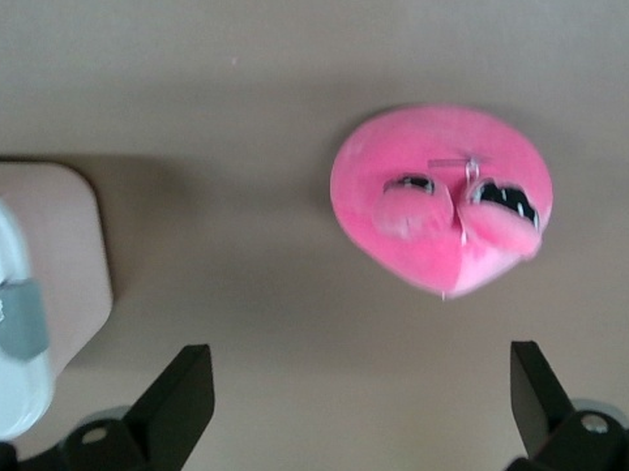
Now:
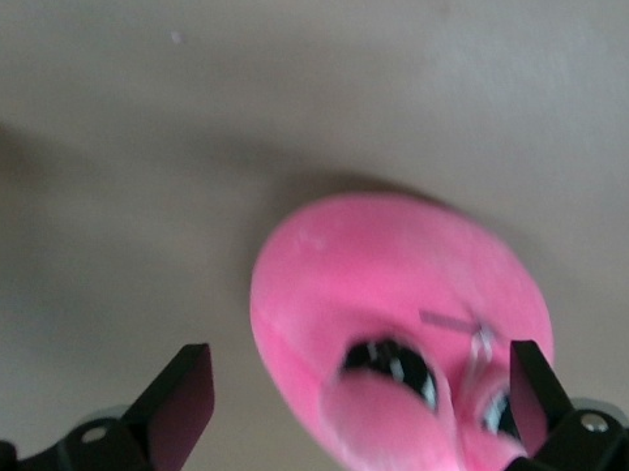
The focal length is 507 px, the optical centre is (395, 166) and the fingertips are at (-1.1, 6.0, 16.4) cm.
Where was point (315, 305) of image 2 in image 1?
[364, 181]
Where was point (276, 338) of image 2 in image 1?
[349, 213]
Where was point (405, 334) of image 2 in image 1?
[417, 174]
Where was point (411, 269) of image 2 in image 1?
[416, 141]
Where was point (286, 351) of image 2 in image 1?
[356, 216]
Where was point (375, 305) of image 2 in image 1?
[397, 166]
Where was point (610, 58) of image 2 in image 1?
out of view
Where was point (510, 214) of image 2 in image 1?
[498, 99]
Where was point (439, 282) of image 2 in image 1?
[436, 142]
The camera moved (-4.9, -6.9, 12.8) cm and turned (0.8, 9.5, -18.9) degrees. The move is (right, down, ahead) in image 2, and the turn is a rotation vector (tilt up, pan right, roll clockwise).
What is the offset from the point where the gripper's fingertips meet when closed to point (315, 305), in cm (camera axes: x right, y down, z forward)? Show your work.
In image 1: (364, 181)
Lens distortion: small
Corrected for the turn = (364, 181) rotated by (-0.8, -9.5, 18.9) degrees = (275, 163)
Shift in y = 163 - 305 = -142 px
Pixels from centre = 163 - 166 = -3 px
Depth = (focal length * move down - pixels from centre * move ahead) / shift = (507 * (-6.9) - (-3) * 12.8) / (-142) = (-3498.3 - (-38.4)) / (-142) = -3459.9 / (-142) = 24.4 cm
Right of the camera = (x - centre x) * depth / focal length = (315 - 395) * 24.4 / 507 = -3.9 cm
Down from the camera = (y - centre y) * depth / focal length = (305 - 166) * 24.4 / 507 = 6.7 cm
From the fingertips = (right, down, depth) - fingertips = (-3.9, 6.7, 24.4) - (-1.1, 6.0, 16.4) = (-2.8, 0.7, 8.0) cm
Between the fingers? no
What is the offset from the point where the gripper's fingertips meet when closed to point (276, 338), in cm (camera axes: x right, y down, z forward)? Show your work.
In image 1: (349, 213)
Lens distortion: small
Corrected for the turn = (349, 213) rotated by (-0.8, -9.5, 18.9) degrees = (249, 190)
Shift in y = 190 - 338 = -148 px
Pixels from centre = 190 - 166 = 24 px
Depth = (focal length * move down - pixels from centre * move ahead) / shift = (507 * (-6.9) - 24 * 12.8) / (-148) = (-3498.3 - 307.2) / (-148) = -3805.5 / (-148) = 25.7 cm
Right of the camera = (x - centre x) * depth / focal length = (276 - 395) * 25.7 / 507 = -6.0 cm
Down from the camera = (y - centre y) * depth / focal length = (338 - 166) * 25.7 / 507 = 8.7 cm
From the fingertips = (right, down, depth) - fingertips = (-6.0, 8.7, 25.7) - (-1.1, 6.0, 16.4) = (-4.9, 2.7, 9.3) cm
Between the fingers? no
